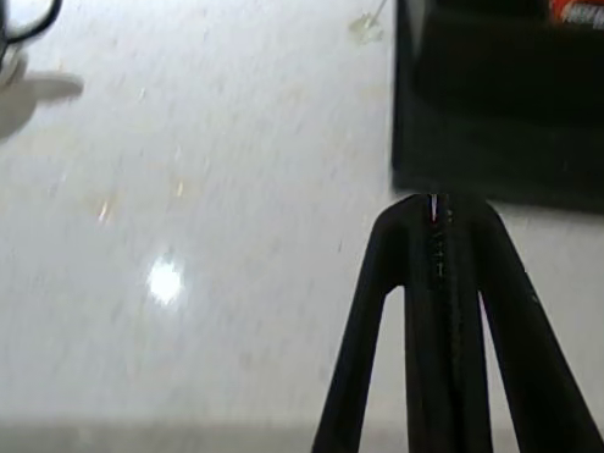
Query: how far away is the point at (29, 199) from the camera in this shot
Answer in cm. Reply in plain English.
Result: Measured from the camera, the point at (29, 199) is 42 centimetres away.
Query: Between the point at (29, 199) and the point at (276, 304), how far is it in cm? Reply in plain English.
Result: Going straight from the point at (276, 304) to the point at (29, 199) covers 14 centimetres.
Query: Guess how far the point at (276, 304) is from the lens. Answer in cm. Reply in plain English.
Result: The point at (276, 304) lies at roughly 37 centimetres from the camera.
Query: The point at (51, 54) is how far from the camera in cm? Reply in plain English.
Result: The point at (51, 54) sits 51 centimetres from the camera.
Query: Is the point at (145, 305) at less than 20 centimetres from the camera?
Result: No
